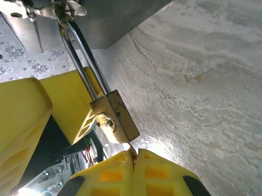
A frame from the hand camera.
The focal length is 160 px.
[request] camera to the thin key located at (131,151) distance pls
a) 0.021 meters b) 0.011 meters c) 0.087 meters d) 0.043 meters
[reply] c
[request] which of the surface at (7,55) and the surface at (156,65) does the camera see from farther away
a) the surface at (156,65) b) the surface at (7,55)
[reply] b
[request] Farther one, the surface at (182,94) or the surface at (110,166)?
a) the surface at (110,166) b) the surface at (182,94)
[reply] b
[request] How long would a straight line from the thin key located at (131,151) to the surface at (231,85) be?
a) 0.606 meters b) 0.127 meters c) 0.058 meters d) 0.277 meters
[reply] c
